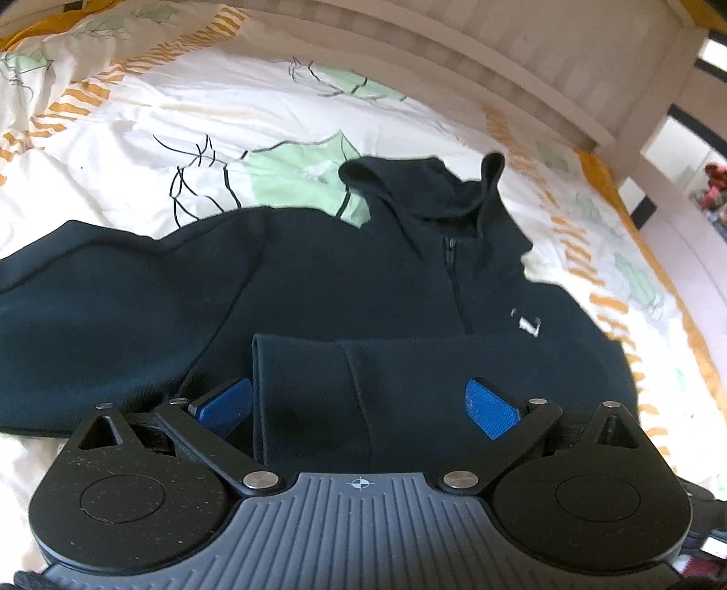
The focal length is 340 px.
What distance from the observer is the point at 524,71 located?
0.815 m

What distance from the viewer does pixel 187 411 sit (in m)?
0.091

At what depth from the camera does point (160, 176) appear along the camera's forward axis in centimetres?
25.0

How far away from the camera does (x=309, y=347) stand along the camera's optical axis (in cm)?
19.9

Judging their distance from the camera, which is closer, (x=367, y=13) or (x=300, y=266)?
(x=300, y=266)

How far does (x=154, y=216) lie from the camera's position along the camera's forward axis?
0.735 ft

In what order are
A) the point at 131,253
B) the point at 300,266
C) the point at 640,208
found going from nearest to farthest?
1. the point at 131,253
2. the point at 300,266
3. the point at 640,208

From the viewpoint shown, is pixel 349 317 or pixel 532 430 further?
pixel 349 317

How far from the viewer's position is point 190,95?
0.367m

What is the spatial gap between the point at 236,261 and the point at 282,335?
68 mm

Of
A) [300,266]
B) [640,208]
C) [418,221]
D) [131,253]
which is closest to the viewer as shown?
[131,253]

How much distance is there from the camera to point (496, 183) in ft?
1.149

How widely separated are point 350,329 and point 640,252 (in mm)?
847

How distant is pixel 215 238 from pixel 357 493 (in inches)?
8.52

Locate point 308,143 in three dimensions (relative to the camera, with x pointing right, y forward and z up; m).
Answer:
(-0.067, 0.400, 0.208)

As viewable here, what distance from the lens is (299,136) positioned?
400mm

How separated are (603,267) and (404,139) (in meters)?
0.426

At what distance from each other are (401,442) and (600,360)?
0.853ft

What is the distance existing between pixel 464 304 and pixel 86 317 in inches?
11.11

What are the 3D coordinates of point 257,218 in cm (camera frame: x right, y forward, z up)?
(-8.2, 25.4, 6.8)

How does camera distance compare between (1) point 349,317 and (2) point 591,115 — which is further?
(2) point 591,115

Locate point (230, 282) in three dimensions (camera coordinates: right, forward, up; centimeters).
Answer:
(-8.6, 21.2, 1.4)

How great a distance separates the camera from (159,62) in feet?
1.398
